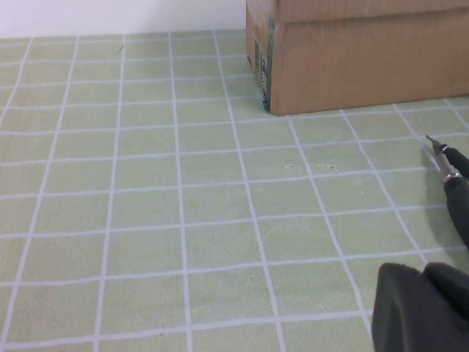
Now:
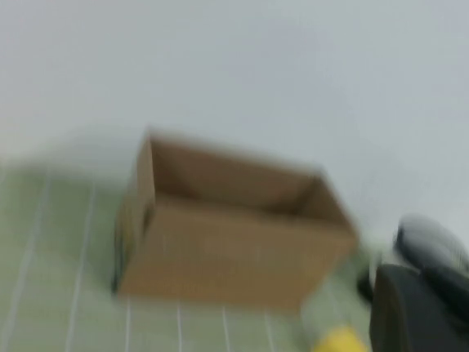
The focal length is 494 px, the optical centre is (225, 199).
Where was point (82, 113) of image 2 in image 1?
out of view
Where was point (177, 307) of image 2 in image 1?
[341, 111]
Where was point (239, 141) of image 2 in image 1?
out of view
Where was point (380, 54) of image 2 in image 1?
out of view
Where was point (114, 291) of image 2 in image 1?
[269, 109]
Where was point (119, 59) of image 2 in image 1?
out of view
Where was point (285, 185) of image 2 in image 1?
out of view
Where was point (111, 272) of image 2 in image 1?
[259, 97]
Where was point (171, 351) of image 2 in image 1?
[350, 146]
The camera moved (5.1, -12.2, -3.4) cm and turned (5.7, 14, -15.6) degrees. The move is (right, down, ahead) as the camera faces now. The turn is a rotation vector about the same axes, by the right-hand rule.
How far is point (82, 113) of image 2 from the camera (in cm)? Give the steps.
Same point in image 1: out of view, so can't triangulate
Estimated depth ≈ 53.9 cm
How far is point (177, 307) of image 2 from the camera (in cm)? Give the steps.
Same point in image 1: (341, 111)
Lens distortion: small
With the camera's turn undone = (341, 111) rotated by (-5.7, -14, 15.6) degrees = (231, 179)
Shift in y = 179 - 307 = -128 px
Pixels from centre = 179 - 199 = -20 px
Depth = (focal length * move down - pixels from centre * move ahead) / shift = (494 * (-12.2) - (-20) * (-3.4)) / (-128) = (-6026.8 - 68) / (-128) = -6094.8 / (-128) = 47.6 cm
